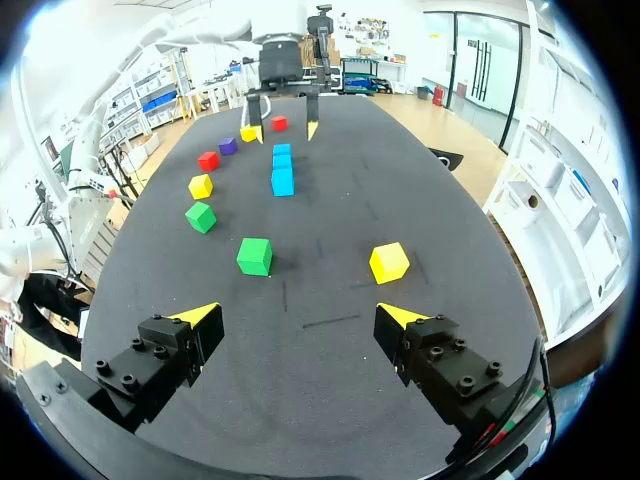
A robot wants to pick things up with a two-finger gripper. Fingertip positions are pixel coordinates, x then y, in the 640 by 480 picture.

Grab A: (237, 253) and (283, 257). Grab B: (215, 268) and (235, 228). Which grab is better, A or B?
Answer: A

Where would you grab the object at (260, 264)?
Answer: [[232, 252], [286, 272]]

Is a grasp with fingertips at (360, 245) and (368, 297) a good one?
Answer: No

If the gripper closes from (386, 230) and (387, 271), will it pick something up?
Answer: No

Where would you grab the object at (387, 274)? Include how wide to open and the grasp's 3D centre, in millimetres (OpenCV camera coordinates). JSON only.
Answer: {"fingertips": [[384, 244], [395, 294]], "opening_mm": 65, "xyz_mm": [93, 39, 219]}

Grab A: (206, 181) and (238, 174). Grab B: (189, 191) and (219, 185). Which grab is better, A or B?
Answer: B

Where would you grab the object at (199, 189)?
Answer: [[186, 195], [219, 188]]

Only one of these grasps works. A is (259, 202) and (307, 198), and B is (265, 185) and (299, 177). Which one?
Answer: B

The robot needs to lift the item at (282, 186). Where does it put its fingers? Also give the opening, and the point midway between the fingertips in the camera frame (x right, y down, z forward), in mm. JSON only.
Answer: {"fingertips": [[267, 187], [301, 185]], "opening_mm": 53, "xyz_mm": [-33, -72, 322]}

